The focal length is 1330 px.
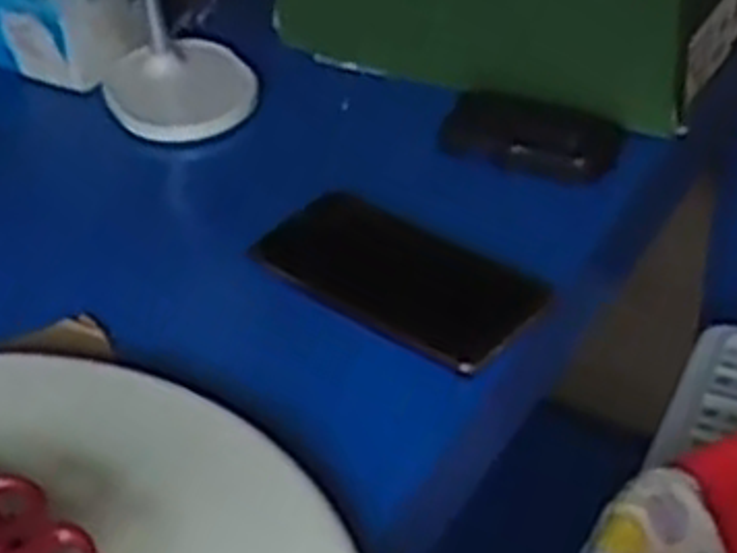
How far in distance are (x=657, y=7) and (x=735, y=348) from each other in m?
0.33

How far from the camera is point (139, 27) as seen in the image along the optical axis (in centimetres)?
95.8

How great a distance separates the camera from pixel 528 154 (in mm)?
822

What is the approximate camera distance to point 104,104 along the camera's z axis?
940mm

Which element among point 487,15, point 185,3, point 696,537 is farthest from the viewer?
point 185,3

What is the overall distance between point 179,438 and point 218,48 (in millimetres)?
415

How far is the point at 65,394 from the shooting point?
638mm

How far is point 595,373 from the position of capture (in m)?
1.36

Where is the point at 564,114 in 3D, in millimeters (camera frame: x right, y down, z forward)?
(118, -98, 815)

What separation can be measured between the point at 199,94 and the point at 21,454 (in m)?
0.38

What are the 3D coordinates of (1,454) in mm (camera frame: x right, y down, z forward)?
(-173, 84, 619)

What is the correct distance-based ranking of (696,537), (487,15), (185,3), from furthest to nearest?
(185,3), (487,15), (696,537)

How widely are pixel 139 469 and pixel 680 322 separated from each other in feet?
2.67

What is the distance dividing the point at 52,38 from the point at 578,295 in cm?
44.5

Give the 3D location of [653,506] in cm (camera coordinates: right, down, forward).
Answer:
(16.1, 13.1, 76.6)

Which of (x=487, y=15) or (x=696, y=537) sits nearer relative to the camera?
(x=696, y=537)

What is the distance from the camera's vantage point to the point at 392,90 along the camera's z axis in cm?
90.2

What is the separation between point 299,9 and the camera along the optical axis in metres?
0.99

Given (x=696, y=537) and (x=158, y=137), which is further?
(x=158, y=137)

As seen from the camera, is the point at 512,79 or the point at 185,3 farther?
the point at 185,3

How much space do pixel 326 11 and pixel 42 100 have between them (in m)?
0.23

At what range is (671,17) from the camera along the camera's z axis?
809 millimetres

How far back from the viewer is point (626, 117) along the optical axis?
3.094 feet
